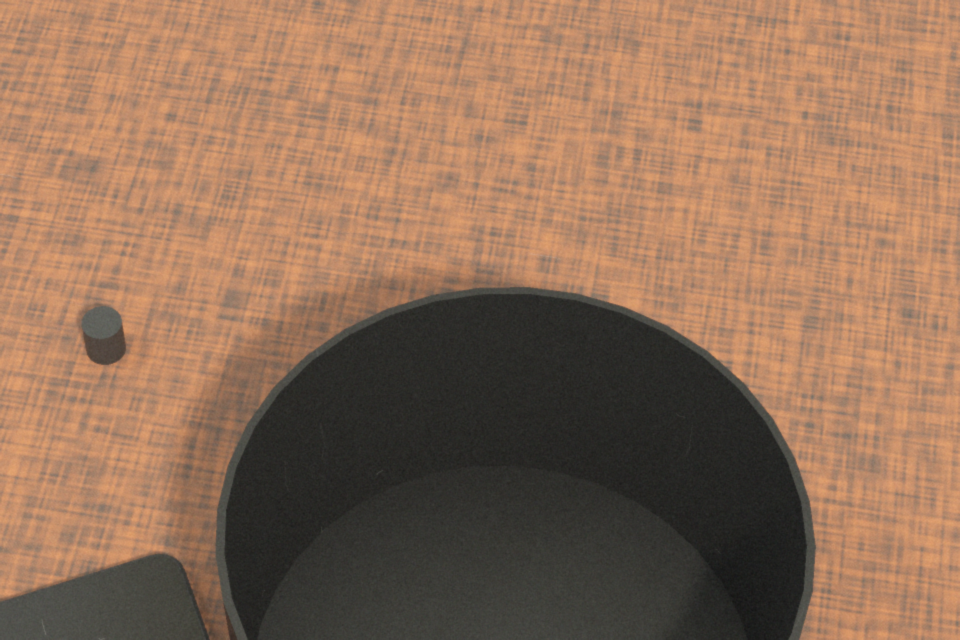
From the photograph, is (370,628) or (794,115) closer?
(370,628)

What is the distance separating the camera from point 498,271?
3.257ft

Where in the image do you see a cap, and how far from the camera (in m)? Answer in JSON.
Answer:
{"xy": [103, 335], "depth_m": 0.945}

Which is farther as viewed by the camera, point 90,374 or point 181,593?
point 90,374

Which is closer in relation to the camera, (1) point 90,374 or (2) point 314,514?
(2) point 314,514

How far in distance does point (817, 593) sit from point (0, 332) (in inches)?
13.64

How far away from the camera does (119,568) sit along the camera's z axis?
89.5 centimetres

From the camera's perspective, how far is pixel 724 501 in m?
0.871

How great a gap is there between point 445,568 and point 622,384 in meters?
0.103

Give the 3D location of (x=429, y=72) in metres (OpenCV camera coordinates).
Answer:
(-0.023, -0.111, 1.056)

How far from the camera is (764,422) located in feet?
2.676

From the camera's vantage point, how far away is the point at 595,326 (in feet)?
2.791

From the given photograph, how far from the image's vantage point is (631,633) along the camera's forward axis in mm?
890

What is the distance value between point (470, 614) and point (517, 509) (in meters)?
0.050

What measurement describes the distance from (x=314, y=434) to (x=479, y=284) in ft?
0.505

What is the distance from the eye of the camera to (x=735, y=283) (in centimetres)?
99.2

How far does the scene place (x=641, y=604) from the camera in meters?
0.898

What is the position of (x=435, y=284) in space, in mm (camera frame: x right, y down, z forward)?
(-19, -15, 988)
